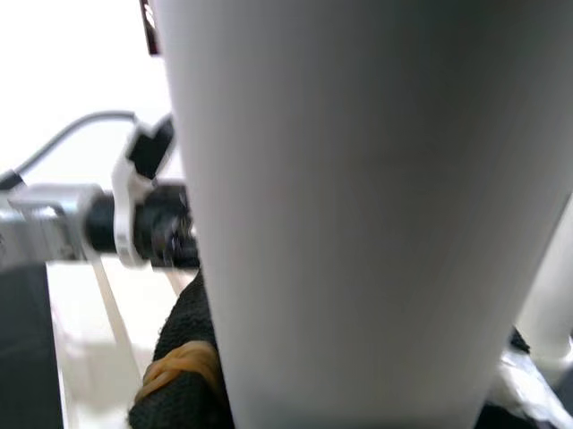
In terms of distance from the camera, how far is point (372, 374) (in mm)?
60

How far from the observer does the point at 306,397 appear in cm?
6.4

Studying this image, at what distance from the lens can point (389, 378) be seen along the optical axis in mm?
61

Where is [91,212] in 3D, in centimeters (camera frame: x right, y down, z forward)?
(-14.5, 0.1, 26.6)

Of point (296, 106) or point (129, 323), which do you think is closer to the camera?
point (296, 106)

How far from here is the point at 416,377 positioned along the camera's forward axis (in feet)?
0.200

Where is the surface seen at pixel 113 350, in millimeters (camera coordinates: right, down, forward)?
(-171, 135, 351)

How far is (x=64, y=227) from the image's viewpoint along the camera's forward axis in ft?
0.869

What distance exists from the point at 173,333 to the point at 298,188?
44 mm

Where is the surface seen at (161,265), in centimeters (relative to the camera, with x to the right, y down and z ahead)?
(-9.2, 4.0, 26.2)

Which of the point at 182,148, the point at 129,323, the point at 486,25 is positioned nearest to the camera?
the point at 486,25

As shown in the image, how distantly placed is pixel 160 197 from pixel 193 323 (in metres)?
0.199

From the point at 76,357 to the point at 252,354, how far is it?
36.4cm

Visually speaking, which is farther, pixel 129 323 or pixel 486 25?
pixel 129 323

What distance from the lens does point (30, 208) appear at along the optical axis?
26.3cm

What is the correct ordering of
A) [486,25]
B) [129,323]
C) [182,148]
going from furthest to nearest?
[129,323] > [182,148] > [486,25]

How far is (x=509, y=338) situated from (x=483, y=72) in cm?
5.6

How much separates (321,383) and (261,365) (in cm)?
1.1

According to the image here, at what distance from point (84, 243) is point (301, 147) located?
272 mm

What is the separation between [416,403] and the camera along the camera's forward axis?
0.209 feet

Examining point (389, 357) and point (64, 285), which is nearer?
point (389, 357)

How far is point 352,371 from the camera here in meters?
0.060

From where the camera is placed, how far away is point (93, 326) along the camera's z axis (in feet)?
1.255
